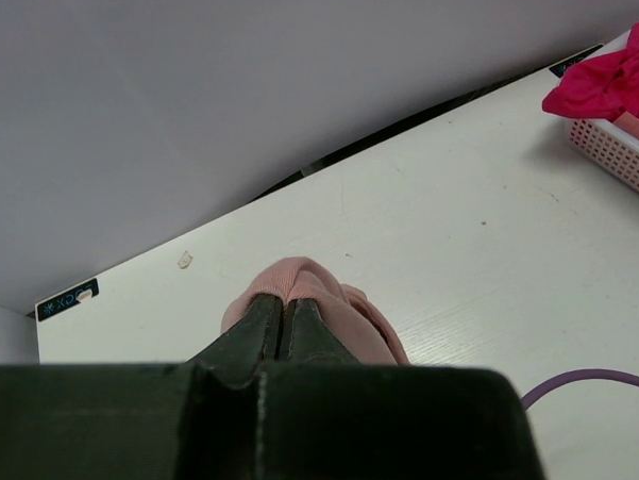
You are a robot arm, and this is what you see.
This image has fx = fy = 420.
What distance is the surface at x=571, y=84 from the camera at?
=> 56.9cm
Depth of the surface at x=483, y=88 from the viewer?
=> 76.6cm
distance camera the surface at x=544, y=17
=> 67.3cm
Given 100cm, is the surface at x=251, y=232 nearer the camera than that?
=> yes
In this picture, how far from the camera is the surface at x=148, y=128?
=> 55.0cm
